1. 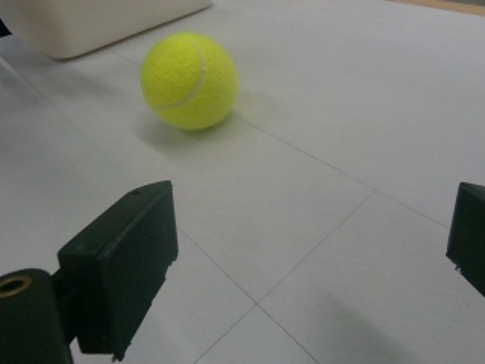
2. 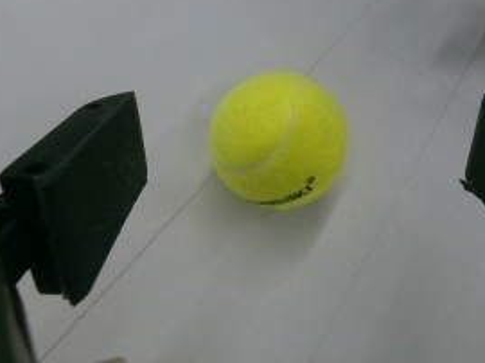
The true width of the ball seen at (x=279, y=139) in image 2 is 0.063 m.
